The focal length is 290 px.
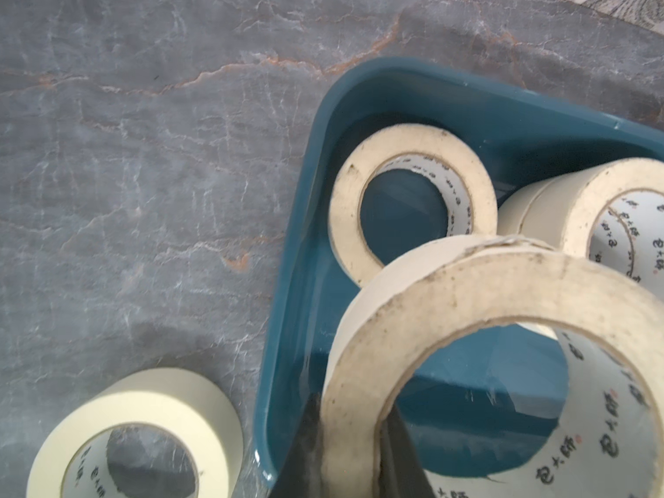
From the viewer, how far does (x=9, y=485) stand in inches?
8.87

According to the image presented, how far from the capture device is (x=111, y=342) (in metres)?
0.227

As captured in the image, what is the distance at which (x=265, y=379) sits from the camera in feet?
0.521

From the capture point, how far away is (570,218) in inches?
6.23

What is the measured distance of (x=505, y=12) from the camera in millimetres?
240

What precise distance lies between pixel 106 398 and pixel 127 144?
6.46 inches

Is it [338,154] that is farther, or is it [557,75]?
[557,75]

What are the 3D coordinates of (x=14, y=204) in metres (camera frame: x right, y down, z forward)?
(-0.225, -0.030, 0.225)

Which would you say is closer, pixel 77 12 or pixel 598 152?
pixel 598 152

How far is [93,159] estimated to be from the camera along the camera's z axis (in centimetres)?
22.7

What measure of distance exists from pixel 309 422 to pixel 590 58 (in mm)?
355

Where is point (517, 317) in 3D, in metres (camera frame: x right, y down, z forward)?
(0.044, 0.015, 0.066)

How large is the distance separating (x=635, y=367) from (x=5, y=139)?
1.180 ft

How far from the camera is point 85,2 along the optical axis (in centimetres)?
22.8

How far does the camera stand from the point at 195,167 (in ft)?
0.754

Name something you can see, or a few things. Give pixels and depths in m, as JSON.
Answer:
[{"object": "flat roll", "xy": [411, 202], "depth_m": 0.230}]

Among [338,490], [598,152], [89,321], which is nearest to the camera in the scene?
[338,490]

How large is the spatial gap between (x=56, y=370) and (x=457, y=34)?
15.50 inches
